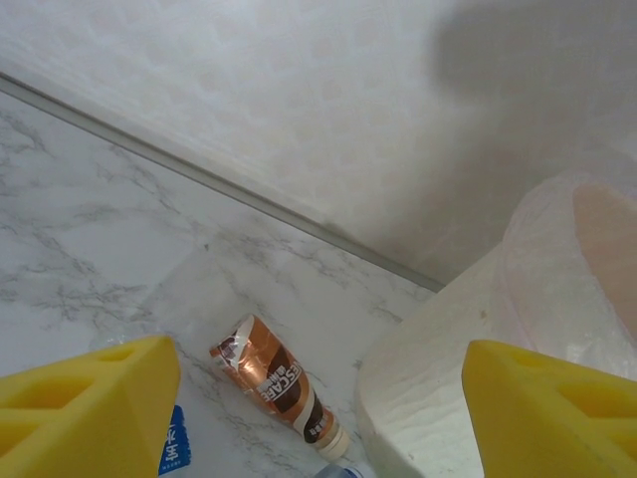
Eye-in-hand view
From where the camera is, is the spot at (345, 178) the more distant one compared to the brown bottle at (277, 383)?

Yes.

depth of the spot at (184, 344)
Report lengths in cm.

39.6

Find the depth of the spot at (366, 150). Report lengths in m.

0.491

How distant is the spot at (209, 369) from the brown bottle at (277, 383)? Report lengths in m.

0.079

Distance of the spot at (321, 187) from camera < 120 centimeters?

Yes.

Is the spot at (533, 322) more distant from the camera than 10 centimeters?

Yes.

